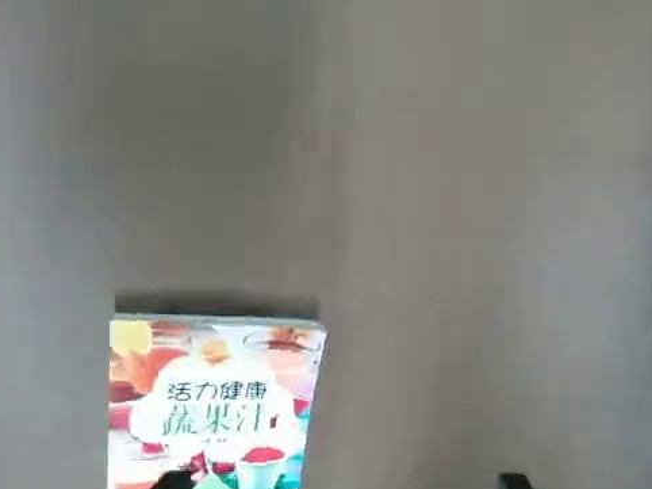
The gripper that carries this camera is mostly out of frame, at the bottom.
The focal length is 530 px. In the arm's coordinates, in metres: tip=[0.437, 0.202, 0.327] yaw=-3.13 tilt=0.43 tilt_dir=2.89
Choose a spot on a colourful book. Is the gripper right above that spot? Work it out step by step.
Colourful book: at (214, 431)
Spot straight below the gripper: (217, 287)
Error right in the picture ≈ -0.013 m
Error up in the picture ≈ -0.124 m
Picture right, in the arm's axes = (cos(yaw), sin(yaw)) = (cos(-3.13), sin(-3.13)) = (-1.000, -0.012)
Picture up, in the arm's axes = (-sin(yaw), cos(yaw)) = (0.012, -1.000)
Move = error right * picture right + error up * picture up = -0.013 * (-1.000, -0.012) + (-0.124) * (0.012, -1.000) = (0.012, 0.124) m
Target = tip + move = (0.437, 0.202) + (0.012, 0.124) = (0.449, 0.326) m
Length of the move = sqrt(0.012^2 + 0.124^2) = 0.125 m
Lined up (within 0.02 m)? 0.125 >= 0.02, so no
